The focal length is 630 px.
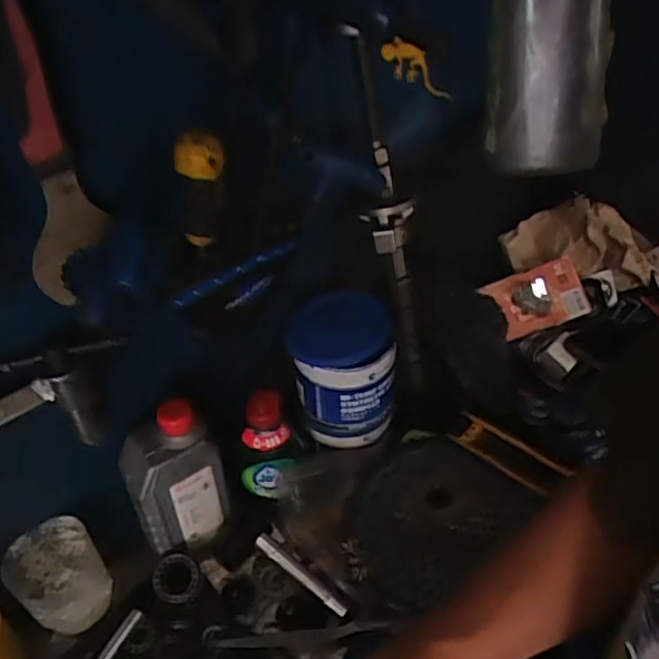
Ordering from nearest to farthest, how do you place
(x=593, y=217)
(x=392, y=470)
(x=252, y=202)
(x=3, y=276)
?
(x=3, y=276) < (x=252, y=202) < (x=392, y=470) < (x=593, y=217)

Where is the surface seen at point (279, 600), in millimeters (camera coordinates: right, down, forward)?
(-46, 251, 587)

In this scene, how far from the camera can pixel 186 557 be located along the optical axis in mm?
601

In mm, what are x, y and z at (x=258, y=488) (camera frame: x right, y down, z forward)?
(-71, 159, 635)

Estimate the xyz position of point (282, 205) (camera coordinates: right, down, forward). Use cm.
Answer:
(-4.0, -10.5, 53.4)

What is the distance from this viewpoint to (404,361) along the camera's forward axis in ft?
2.216

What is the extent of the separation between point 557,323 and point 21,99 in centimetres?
60.7

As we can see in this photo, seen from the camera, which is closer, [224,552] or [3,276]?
[3,276]

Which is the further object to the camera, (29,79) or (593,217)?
(593,217)

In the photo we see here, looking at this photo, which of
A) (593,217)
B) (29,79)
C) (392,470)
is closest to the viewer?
(29,79)

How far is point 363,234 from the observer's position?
1.929ft

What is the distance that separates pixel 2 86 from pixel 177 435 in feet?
0.970

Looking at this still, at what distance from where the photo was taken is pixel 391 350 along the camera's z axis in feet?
1.928

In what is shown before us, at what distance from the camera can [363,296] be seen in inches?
24.52

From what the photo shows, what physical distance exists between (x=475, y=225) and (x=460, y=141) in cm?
12.3

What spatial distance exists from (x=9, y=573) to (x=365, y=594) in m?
0.310

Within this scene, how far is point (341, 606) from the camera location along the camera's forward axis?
574mm

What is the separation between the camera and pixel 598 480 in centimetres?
40.9

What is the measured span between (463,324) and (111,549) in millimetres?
419

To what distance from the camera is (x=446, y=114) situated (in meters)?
0.671

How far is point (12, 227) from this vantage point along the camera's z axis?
1.383ft

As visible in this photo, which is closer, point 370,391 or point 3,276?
point 3,276

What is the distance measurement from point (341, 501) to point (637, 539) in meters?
0.311
